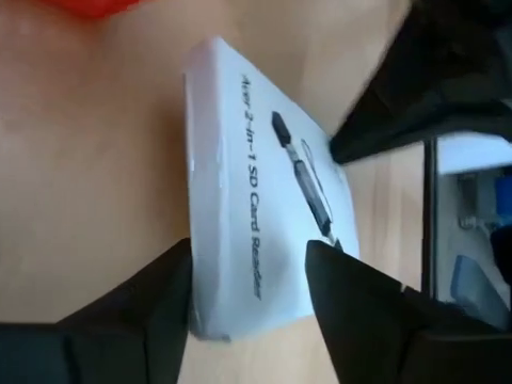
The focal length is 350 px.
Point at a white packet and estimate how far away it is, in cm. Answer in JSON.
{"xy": [260, 161], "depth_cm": 11.0}
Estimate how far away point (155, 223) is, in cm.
11.3
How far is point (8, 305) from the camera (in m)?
0.08
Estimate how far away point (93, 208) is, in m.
0.10
